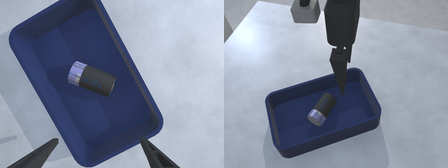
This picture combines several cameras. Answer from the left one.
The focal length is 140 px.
Q: Estimate the distance from the camera to the tray at (75, 106).
A: 8.7 inches
Q: Any idea how far the battery at (91, 78) is from the tray at (75, 106)?
A: 2.5 inches
Q: I need to know which is nearer the camera, the battery at (91, 78) or the spot at pixel (197, 139).
A: The battery at (91, 78)
Q: distance from camera to the spot at pixel (58, 50)?
A: 8.5 inches
Q: How much farther off is the spot at pixel (86, 118) than the spot at pixel (70, 136)?
A: 1.2 inches
Q: In the actual world, the spot at pixel (22, 145) is how far from the spot at pixel (58, 50)?
A: 6.6 inches
Q: The spot at pixel (22, 145) closer than 5.7 inches to the lens?
A: No
Q: Guess how far the spot at pixel (118, 40) is from the lens.
A: 6.8 inches
